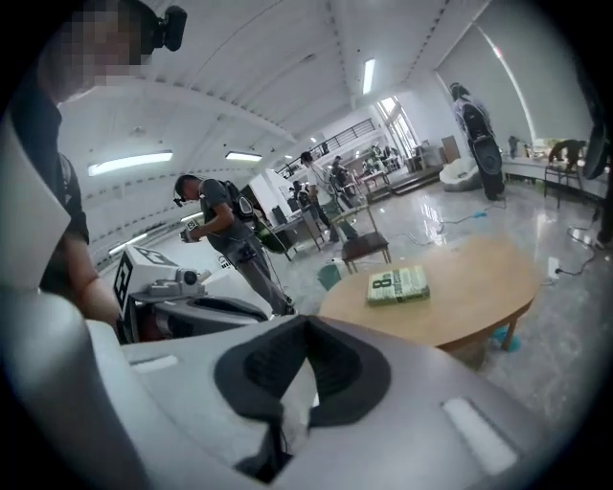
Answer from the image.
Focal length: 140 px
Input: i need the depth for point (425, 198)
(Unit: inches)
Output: 95.1 inches.
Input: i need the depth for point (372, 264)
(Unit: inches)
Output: 63.7 inches.
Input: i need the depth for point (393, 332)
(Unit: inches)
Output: 16.5 inches.
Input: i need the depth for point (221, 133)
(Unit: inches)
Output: 83.0 inches.
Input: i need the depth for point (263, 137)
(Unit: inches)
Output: 118.8 inches.
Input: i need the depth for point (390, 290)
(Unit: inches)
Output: 21.8 inches.
